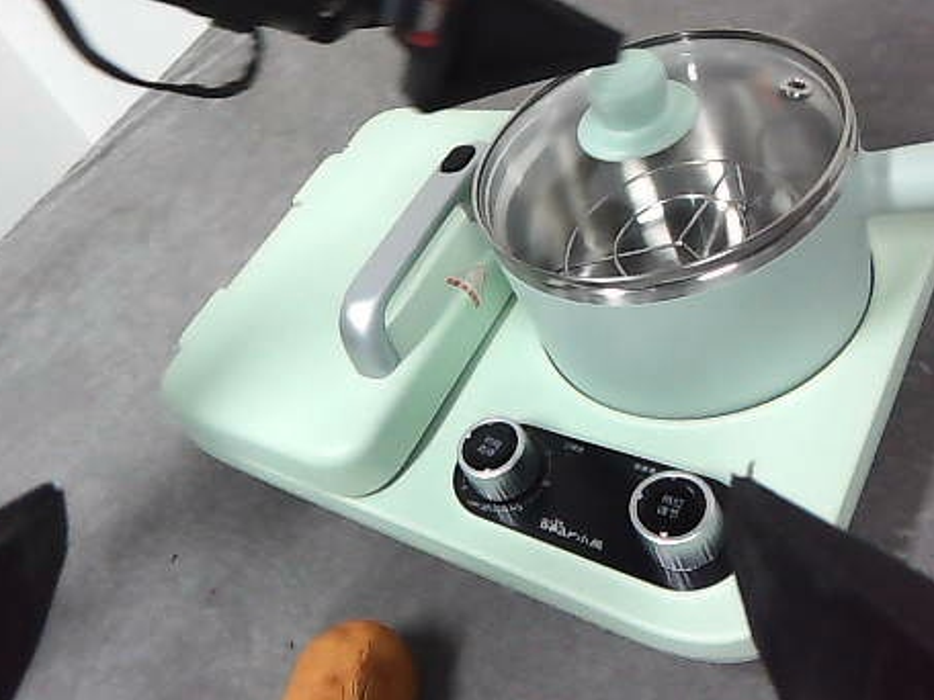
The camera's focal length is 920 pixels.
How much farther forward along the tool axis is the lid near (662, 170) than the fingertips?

Looks like 271 millimeters.

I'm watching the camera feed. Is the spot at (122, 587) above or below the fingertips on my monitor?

In the photo, the spot at (122, 587) is below the fingertips.

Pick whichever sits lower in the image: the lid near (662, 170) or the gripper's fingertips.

The gripper's fingertips are lower in the image.

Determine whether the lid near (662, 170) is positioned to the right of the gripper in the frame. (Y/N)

Y

